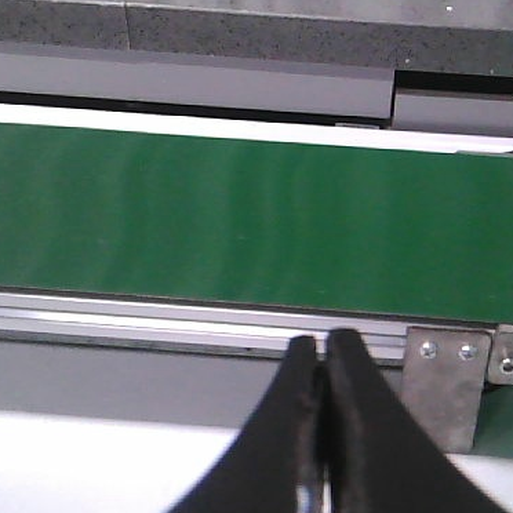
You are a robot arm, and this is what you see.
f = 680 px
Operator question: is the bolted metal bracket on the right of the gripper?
Yes

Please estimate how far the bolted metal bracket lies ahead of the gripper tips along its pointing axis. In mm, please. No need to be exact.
137 mm

